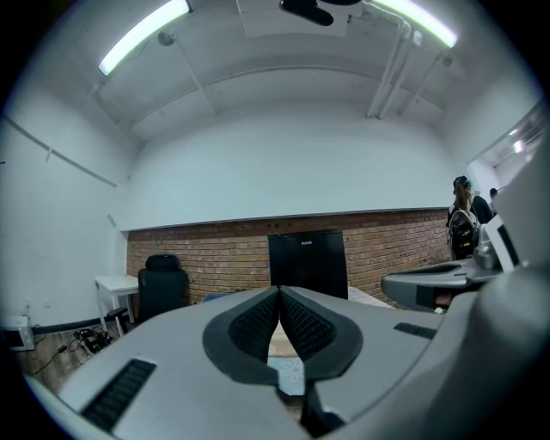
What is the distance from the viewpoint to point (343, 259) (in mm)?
651

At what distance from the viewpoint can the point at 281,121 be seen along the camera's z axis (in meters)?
1.367

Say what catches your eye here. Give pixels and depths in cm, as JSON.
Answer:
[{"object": "black fridge", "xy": [307, 262], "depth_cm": 66.9}]

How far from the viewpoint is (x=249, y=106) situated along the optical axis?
4.955 ft

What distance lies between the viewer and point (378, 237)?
110.1 cm

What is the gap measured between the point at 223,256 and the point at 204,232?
0.337 m

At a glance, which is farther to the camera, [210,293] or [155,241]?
[155,241]

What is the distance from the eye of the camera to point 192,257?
122.9 centimetres

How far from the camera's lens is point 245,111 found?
1.486 metres

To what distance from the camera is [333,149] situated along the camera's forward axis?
1.216 m

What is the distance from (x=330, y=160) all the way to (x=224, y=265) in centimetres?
148.1

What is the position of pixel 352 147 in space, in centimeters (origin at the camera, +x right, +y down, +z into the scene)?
(84.2, -82.5, 120.9)

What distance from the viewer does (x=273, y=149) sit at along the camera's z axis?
4.176 ft

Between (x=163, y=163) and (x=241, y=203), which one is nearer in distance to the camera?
(x=241, y=203)

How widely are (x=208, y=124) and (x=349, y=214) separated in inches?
86.67

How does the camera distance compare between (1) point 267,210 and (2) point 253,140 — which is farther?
(2) point 253,140

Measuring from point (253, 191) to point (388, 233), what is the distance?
141.8cm

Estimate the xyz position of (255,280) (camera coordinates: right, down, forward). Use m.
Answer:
(-0.194, 0.542, 1.123)
